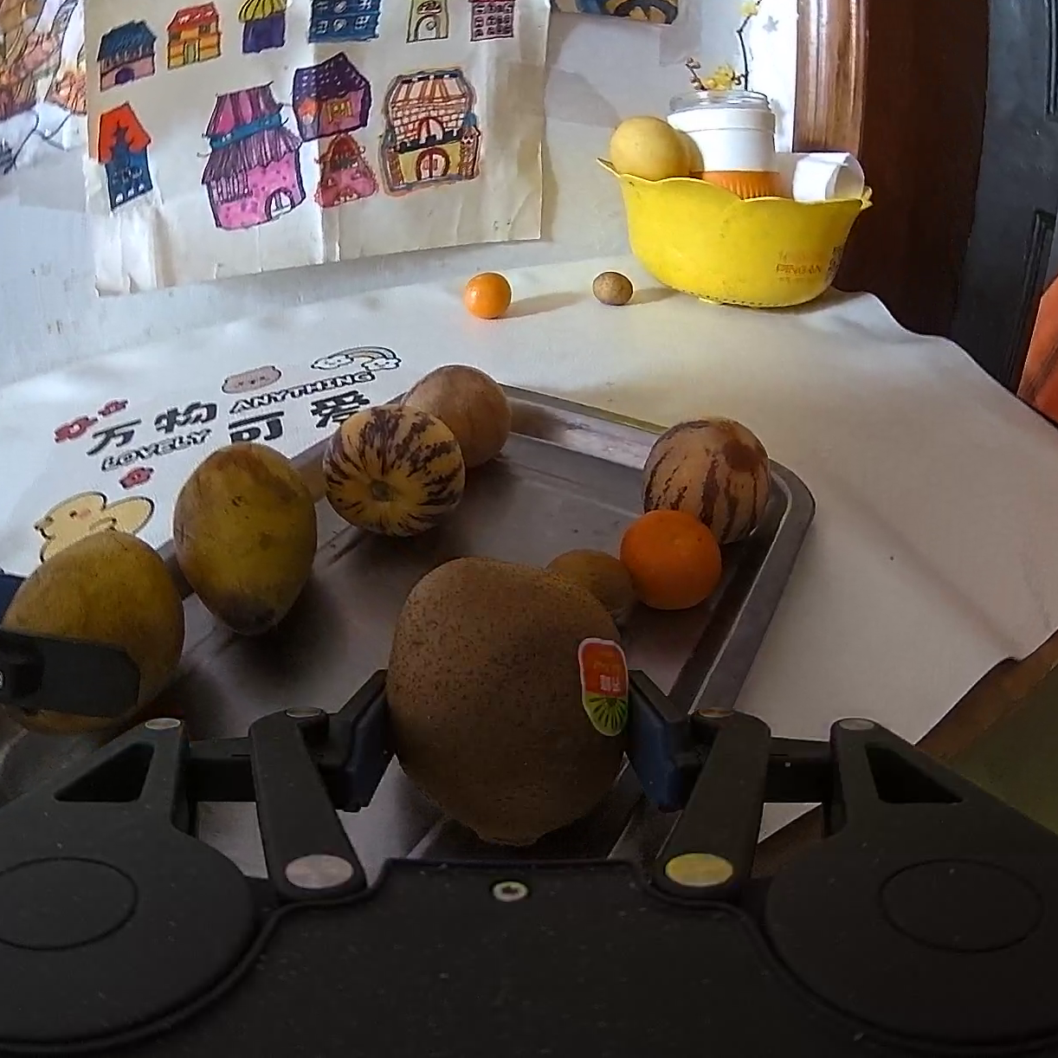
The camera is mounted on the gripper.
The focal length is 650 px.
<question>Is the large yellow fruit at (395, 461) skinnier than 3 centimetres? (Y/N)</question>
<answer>N</answer>
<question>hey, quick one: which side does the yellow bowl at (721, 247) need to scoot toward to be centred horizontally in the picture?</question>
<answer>left</answer>
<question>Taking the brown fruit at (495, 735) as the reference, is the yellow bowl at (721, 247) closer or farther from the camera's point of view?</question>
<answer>farther</answer>
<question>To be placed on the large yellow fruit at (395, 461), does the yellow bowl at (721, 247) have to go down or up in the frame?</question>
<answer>down</answer>
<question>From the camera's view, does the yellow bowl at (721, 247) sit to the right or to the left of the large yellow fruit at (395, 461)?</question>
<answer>right</answer>
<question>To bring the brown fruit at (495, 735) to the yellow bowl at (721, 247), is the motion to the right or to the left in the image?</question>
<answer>right</answer>
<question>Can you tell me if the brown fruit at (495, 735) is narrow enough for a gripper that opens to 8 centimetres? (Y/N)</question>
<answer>Y</answer>
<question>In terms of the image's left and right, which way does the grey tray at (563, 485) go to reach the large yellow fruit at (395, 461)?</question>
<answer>left</answer>
